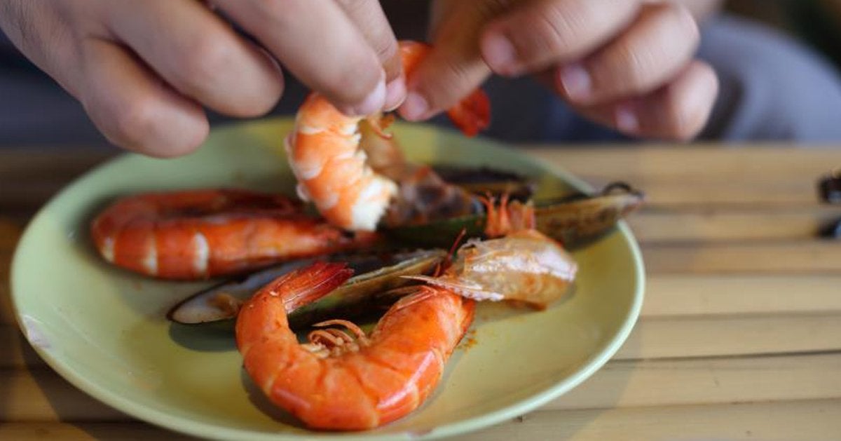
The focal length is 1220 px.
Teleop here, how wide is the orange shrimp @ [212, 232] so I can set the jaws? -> 0.024 metres
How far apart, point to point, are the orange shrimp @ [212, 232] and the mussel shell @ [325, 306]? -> 0.050 metres
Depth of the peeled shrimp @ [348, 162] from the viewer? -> 0.341 metres
